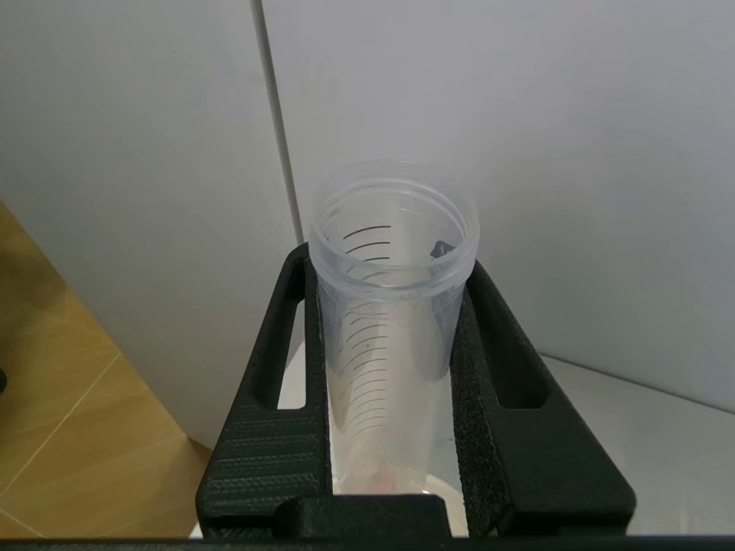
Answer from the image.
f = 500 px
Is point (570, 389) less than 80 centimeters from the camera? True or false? True.
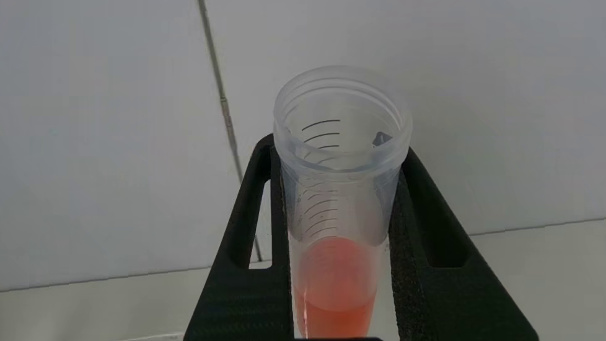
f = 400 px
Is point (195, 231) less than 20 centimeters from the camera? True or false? False.
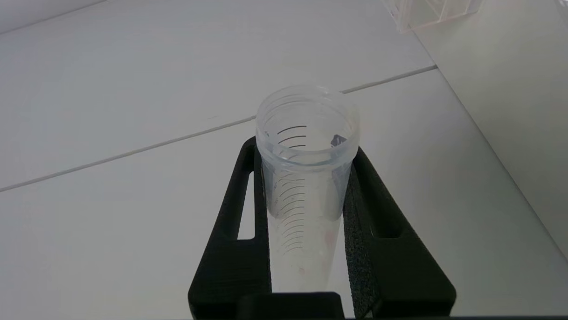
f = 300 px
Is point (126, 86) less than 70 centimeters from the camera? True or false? True.
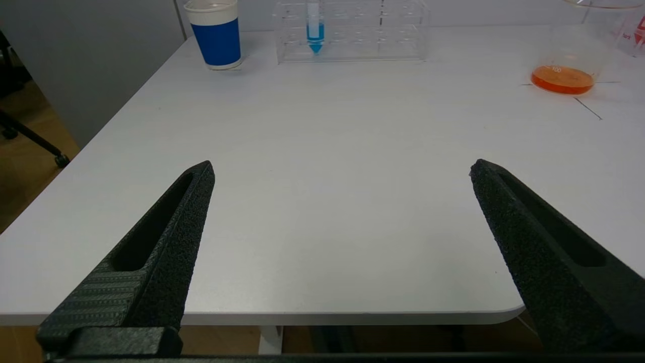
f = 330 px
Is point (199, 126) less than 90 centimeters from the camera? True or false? True.
